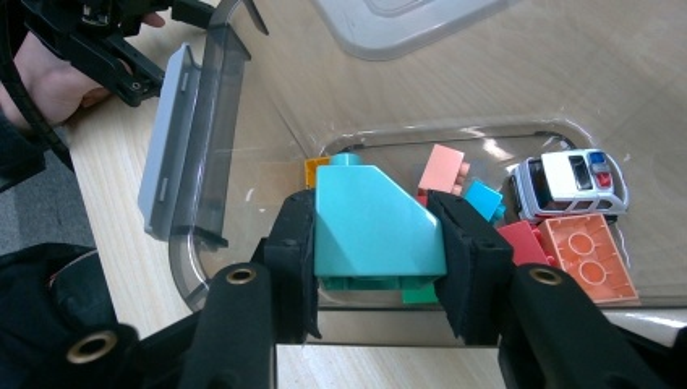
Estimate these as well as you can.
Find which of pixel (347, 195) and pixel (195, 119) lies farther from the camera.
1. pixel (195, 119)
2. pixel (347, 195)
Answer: 1
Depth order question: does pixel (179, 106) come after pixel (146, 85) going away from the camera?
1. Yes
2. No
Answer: 2
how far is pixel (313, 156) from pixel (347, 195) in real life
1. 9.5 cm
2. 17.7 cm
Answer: 2
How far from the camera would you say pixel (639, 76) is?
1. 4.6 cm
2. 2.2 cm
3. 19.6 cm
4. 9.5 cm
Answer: 3
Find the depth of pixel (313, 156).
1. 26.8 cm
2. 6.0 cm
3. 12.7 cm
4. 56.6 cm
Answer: 1
